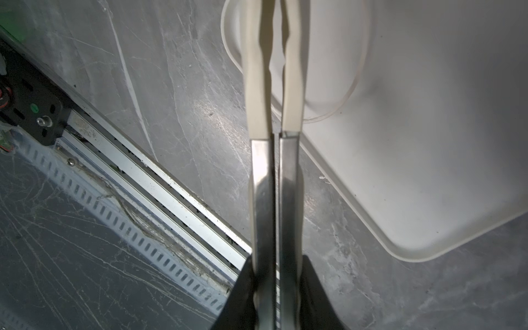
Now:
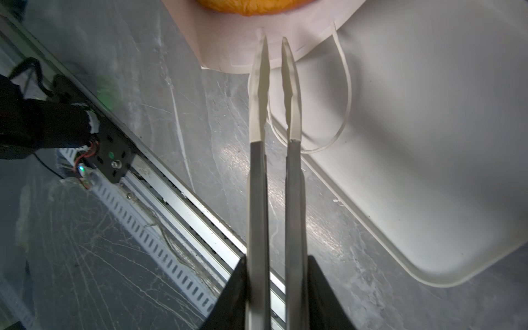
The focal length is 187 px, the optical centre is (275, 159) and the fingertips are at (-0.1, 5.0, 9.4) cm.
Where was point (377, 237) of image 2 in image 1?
[361, 216]
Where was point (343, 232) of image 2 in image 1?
[326, 209]
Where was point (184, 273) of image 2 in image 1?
[153, 246]
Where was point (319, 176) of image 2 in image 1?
[308, 152]
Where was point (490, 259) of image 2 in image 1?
[463, 238]
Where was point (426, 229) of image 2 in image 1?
[410, 210]
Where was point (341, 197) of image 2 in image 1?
[328, 175]
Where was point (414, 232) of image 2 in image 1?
[397, 212]
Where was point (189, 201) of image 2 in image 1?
[151, 171]
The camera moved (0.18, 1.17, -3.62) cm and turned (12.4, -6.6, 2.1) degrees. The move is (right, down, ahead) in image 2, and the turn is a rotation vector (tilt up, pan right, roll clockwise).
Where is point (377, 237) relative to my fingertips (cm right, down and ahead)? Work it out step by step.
In image 1: (361, 216)
Lens distortion: small
Without the rotation = (361, 216) rotated by (-12.4, 6.6, -2.1) degrees = (402, 266)
Parallax in y = 266 − 237 = 29 px
Pixels from centre = 266 − 159 = 107 px
Depth = (focal length × move down − pixels from centre × move ahead) ÷ parallax = (187 × 1.17 − 107 × (-3.62)) ÷ 29 = (218.79 − (-387.34)) ÷ 29 = 606.13 ÷ 29 = 20.9 cm
Right of the camera ≈ 11.4 cm
Down from the camera ≈ 8.3 cm
Offset = (right, down, depth) − fingertips = (11.4, 8.3, 20.9) − (-0.1, 5.0, 9.4) = (11.5, 3.3, 11.5) cm
If I closed now, would that point be between the fingertips? no
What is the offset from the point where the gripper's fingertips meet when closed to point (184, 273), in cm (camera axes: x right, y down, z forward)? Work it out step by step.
In image 1: (153, 246)
Lens distortion: small
Without the rotation = (153, 246) rotated by (-12.4, 6.6, -2.1) degrees = (172, 298)
Parallax in y = 298 − 273 = 25 px
Pixels from centre = 298 − 159 = 139 px
Depth = (focal length × move down − pixels from centre × move ahead) ÷ parallax = (187 × 1.17 − 139 × (-3.62)) ÷ 25 = (218.79 − (-503.18)) ÷ 25 = 721.97 ÷ 25 = 28.9 cm
Right of the camera ≈ -14.3 cm
Down from the camera ≈ 16.7 cm
Offset = (right, down, depth) − fingertips = (-14.3, 16.7, 28.9) − (-0.1, 5.0, 9.4) = (-14.2, 11.7, 19.5) cm
If I closed now, would that point be between the fingertips? no
